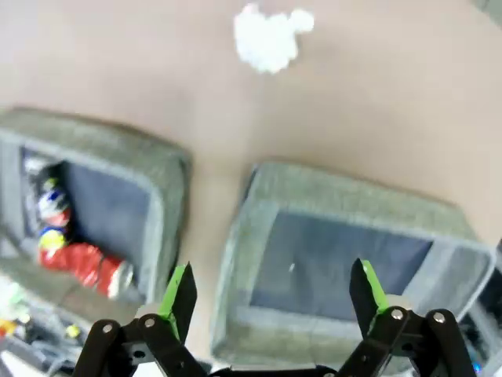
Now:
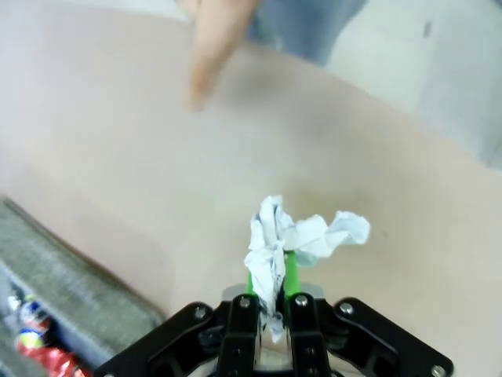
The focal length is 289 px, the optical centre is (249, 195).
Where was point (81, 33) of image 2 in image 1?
out of view
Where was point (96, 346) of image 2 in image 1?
[129, 177]
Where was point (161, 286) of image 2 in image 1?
[182, 124]
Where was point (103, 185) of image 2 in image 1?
[117, 47]
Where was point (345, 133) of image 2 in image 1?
out of view
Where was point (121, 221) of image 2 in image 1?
[138, 73]
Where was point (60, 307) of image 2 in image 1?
[88, 154]
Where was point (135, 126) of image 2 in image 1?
out of view
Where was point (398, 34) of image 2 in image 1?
out of view
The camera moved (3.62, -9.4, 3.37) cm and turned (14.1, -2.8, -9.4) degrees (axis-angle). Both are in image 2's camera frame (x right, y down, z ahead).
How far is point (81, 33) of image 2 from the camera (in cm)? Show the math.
In image 1: out of view, so can't triangulate
Depth: about 22.6 cm
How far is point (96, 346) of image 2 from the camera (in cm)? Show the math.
In image 1: (129, 177)
Lens distortion: too large to triangulate
Depth: about 18.1 cm
